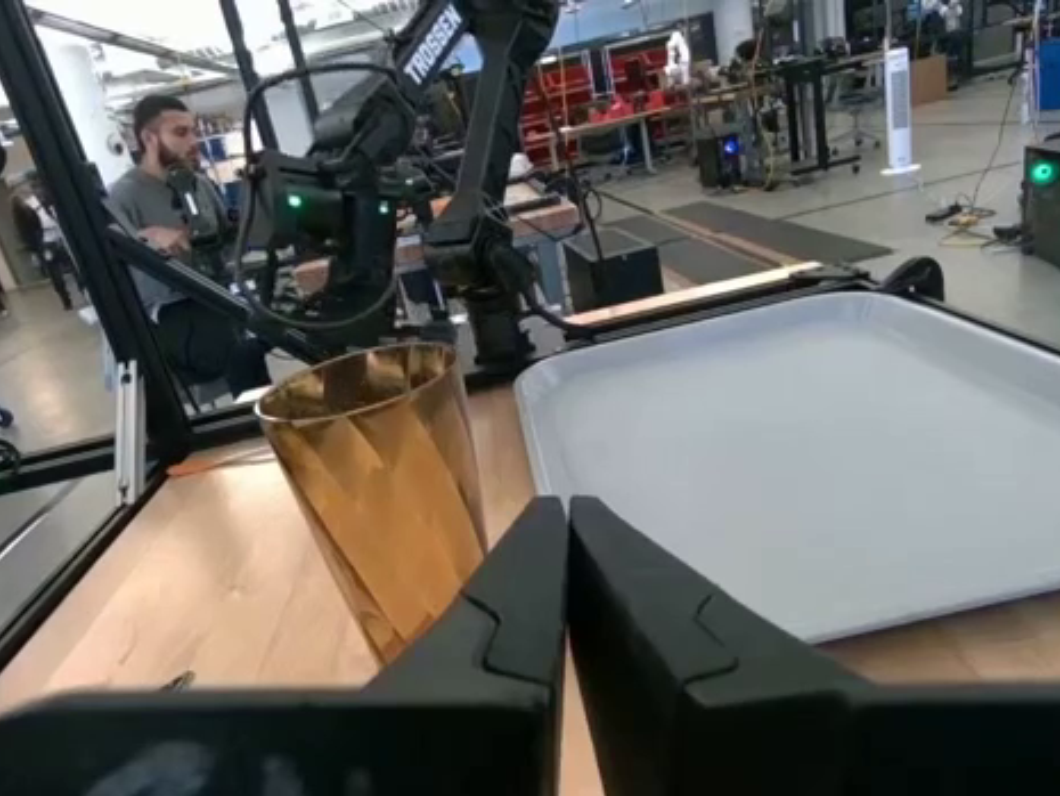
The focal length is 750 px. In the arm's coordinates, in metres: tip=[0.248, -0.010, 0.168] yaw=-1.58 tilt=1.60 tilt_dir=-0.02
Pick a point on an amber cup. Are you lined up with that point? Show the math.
Amber cup: pixel (365, 425)
Going straight down, the gripper lands: below the picture
Error right in the picture ≈ -0.072 m
Error up in the picture ≈ 0.167 m
Picture right, in the arm's axes = (cos(yaw), sin(yaw)) = (cos(-1.58), sin(-1.58)) = (-0.009, -1.000)
Picture up, in the arm's axes = (-sin(yaw), cos(yaw)) = (1.000, -0.009)
Move = error right * picture right + error up * picture up = -0.072 * (-0.009, -1.000) + 0.167 * (1.000, -0.009) = (0.168, 0.070) m
New position = tip + move = (0.248, -0.010) + (0.168, 0.070) = (0.416, 0.060) m
Distance to move = sqrt(0.168^2 + 0.070^2) = 0.182 m
Lined up (within 0.02 m)? 0.182 >= 0.02, so no
